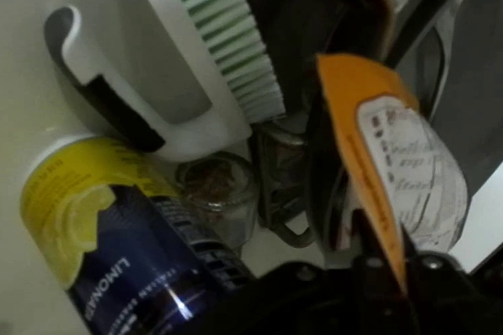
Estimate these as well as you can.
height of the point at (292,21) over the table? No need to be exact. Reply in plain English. It's 0 millimeters up.
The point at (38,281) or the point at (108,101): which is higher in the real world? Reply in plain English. It's the point at (108,101).
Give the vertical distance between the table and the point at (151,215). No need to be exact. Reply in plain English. It's 54 millimeters up.
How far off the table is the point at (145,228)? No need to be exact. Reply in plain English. It's 59 millimeters up.
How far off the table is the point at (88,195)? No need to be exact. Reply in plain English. It's 33 millimeters up.
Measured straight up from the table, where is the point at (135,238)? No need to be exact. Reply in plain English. Its height is 61 millimeters.
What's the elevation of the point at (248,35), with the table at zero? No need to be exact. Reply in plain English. Its height is 37 millimeters.
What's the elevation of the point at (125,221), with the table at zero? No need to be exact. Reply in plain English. It's 52 millimeters up.
